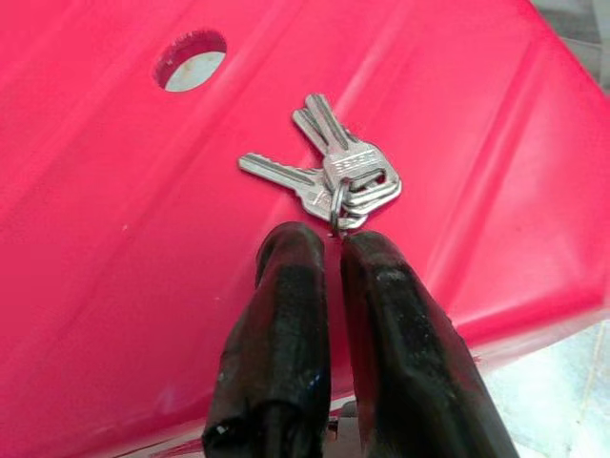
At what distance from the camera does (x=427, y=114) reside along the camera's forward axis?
12.1cm

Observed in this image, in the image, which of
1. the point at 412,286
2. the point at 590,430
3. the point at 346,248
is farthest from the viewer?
the point at 590,430

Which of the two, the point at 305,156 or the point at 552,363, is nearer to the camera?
the point at 305,156

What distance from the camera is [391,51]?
13.3 cm

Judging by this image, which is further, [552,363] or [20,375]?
[552,363]

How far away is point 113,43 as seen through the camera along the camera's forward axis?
0.160m

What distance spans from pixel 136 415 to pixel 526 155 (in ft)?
0.426

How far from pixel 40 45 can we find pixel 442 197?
18.2 centimetres

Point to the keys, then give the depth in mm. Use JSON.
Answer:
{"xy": [329, 172], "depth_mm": 112}

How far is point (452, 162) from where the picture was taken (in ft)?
0.370

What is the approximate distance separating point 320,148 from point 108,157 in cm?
7.6

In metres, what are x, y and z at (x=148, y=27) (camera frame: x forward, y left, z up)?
(0.161, 0.064, 0.082)

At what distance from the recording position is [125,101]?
0.476 feet

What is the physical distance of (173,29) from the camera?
0.517 feet

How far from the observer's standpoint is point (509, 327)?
0.095 m

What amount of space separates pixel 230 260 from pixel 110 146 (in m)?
0.067

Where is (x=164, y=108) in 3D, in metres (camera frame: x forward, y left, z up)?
(0.141, 0.050, 0.042)

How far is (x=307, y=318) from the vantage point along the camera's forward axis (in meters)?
0.060
